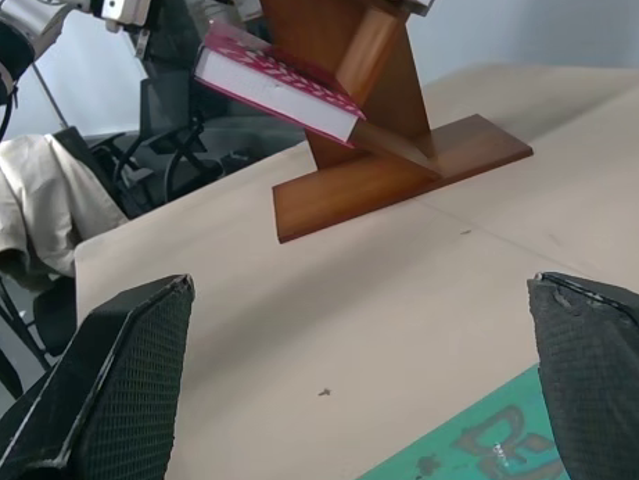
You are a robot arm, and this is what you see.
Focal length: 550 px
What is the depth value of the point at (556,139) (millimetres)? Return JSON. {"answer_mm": 585}
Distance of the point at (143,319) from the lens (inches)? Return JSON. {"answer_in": 3.0}
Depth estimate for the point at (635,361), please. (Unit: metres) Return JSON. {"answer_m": 0.069}
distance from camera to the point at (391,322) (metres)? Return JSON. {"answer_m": 0.416}
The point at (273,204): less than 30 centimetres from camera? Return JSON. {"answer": false}
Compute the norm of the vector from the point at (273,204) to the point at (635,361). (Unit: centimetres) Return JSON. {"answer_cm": 63.1}
